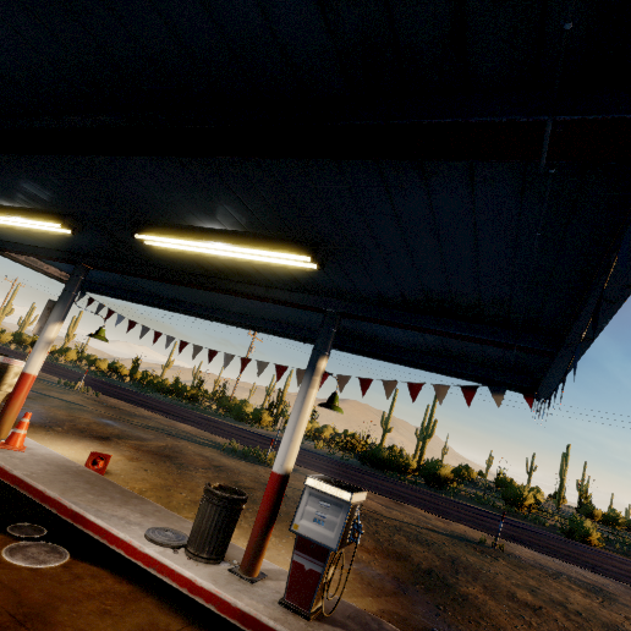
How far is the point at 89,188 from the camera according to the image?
5.26m

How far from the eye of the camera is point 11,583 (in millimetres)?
4090

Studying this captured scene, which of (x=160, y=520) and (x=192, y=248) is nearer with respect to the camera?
(x=192, y=248)

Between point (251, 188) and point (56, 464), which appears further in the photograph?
point (56, 464)

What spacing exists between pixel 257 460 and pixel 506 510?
16.7 metres

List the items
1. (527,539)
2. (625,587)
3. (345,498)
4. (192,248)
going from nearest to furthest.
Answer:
(345,498) < (192,248) < (625,587) < (527,539)

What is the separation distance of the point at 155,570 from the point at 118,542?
763mm

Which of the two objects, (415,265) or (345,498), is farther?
(345,498)

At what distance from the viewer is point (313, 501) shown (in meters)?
4.95

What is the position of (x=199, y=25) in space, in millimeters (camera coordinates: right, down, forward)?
(-629, -1611, 2320)

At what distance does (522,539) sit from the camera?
13463 millimetres

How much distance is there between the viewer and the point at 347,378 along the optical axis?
802 cm

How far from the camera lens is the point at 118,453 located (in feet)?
34.2

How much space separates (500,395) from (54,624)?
21.6 ft

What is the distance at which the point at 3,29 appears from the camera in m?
2.97

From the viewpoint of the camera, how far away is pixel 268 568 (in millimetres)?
5686

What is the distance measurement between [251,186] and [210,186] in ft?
1.73

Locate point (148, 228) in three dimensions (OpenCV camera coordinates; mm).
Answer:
(-2288, -1201, 5713)

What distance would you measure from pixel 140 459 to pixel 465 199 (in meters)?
10.6

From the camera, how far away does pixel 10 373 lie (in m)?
8.85

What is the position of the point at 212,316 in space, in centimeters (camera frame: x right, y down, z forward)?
(-257, 4, 1018)

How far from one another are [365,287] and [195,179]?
245 centimetres

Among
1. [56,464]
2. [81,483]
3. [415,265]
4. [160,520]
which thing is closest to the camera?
[415,265]
